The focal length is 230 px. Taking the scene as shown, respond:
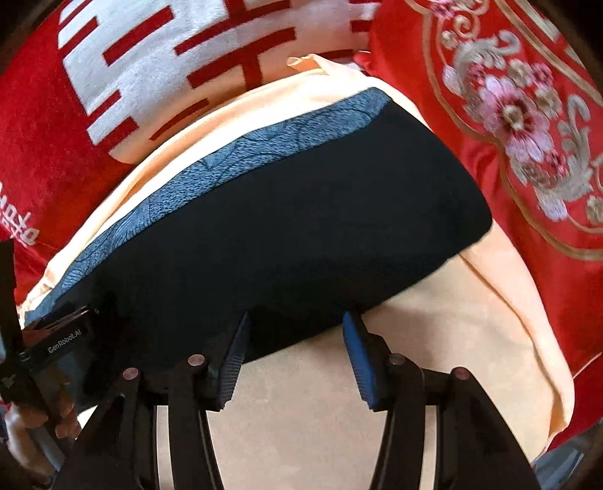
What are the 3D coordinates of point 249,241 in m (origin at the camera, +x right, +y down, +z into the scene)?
(-0.031, -0.010, 0.149)

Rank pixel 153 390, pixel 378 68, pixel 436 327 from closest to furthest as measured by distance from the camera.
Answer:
1. pixel 153 390
2. pixel 436 327
3. pixel 378 68

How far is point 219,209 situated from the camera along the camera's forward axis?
0.522 feet

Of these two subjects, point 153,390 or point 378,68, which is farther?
point 378,68

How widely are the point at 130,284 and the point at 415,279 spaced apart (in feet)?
0.711

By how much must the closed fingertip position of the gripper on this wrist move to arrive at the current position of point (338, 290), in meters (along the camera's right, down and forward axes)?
(0.024, -0.017, 0.006)

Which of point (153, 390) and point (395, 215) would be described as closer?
point (153, 390)

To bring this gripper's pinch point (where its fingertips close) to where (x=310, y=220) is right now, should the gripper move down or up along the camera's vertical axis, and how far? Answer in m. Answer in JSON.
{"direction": "up", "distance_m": 0.059}

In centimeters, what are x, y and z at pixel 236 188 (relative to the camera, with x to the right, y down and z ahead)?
(-4.4, -5.0, 16.1)

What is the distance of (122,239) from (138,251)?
32mm

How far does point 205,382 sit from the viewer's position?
69 millimetres

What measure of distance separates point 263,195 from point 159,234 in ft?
0.303

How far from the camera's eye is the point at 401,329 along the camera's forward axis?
12.4cm

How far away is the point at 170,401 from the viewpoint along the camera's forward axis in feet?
0.178

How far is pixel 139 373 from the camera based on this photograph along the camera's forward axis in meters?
0.066

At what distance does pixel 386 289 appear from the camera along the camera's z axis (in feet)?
0.429

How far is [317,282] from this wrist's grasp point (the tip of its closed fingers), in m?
0.025

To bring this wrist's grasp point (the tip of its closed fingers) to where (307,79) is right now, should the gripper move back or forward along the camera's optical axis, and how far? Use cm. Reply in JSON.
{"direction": "forward", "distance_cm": 7.0}

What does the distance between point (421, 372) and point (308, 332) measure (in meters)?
0.077

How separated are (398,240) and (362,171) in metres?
0.053

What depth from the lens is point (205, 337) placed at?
13.9cm

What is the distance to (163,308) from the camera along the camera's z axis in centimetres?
14.9

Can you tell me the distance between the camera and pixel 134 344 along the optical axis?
0.481 feet

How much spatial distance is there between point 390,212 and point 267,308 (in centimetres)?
9.7

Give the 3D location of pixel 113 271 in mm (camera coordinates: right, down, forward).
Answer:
(-170, 14, 167)

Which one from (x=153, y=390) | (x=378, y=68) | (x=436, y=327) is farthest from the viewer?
(x=378, y=68)

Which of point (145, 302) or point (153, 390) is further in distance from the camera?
point (145, 302)
